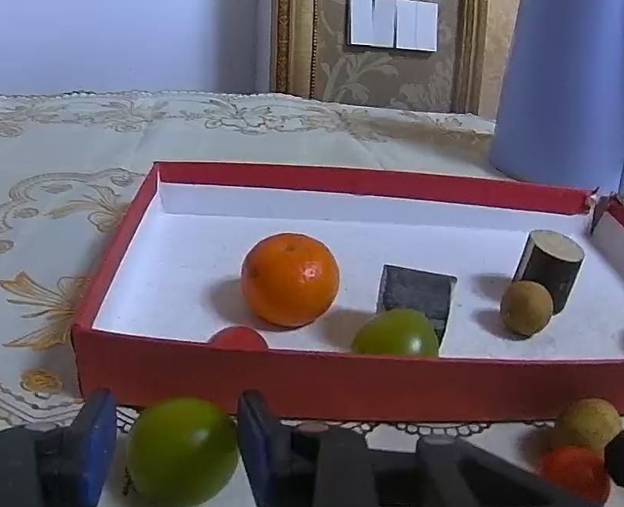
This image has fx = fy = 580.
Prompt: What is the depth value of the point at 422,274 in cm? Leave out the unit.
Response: 24.4

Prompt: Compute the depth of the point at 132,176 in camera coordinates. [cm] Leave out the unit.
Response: 41.6

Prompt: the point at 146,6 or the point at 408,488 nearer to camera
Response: point at 408,488

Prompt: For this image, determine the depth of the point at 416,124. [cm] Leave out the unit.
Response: 65.3

